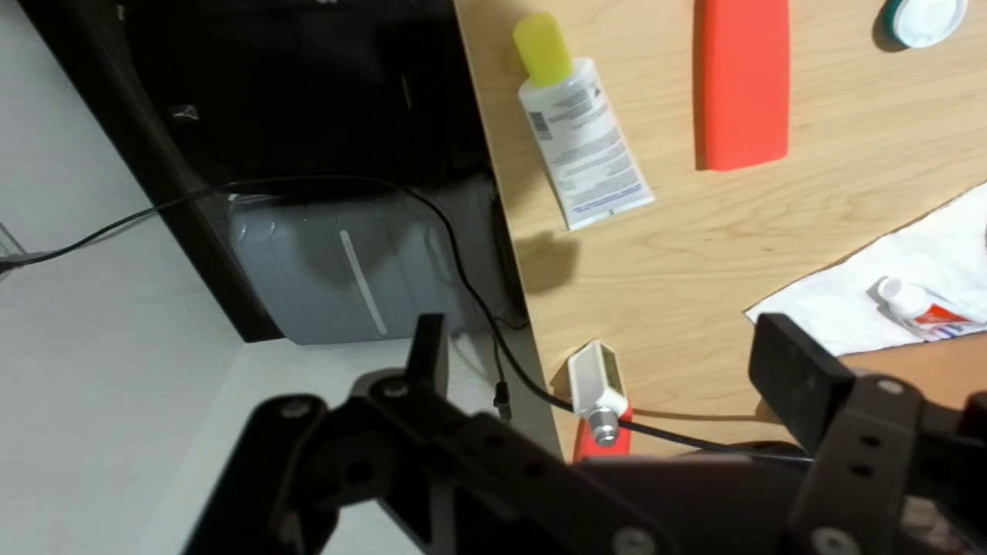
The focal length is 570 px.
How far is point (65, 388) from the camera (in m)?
0.878
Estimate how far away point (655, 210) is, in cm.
34.7
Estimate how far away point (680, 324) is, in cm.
40.3
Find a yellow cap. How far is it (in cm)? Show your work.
Location: (540, 41)
Opposite edges: (522, 59), (563, 41)
Span in the image = √((563 − 522)² + (59 − 41)²) = 45 px
Real span ≈ 2.1 cm
Distance = focal length × real span ÷ span in the image = 570 × 2.1 ÷ 45 = 26.6 cm
